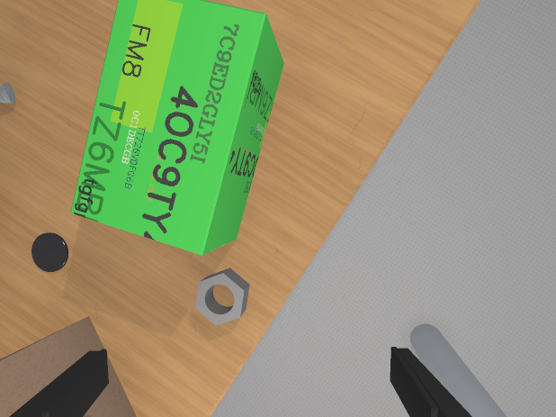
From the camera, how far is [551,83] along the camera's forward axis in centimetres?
96.3

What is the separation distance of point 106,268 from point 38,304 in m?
0.054

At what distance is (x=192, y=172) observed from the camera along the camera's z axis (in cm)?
14.6

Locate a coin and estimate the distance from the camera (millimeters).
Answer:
[49,252], 218 millimeters

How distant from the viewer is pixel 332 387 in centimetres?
108.7

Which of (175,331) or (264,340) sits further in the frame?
(264,340)

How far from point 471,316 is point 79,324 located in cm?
108.4

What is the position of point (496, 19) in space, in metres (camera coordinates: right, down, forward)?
(0.600, -0.520, 0.976)

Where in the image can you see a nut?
(213,305)

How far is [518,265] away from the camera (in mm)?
994

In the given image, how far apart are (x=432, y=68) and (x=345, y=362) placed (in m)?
1.055

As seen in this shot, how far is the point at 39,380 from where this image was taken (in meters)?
0.170

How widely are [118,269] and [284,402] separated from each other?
1.074 m

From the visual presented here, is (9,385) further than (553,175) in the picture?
No

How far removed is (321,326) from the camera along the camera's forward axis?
108.4 cm

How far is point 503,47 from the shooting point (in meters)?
0.976

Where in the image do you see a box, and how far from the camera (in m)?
[179, 120], 0.146 m

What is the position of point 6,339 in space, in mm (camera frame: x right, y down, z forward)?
(-177, 86, 227)

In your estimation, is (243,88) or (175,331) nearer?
(243,88)

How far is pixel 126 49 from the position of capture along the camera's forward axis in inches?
5.82
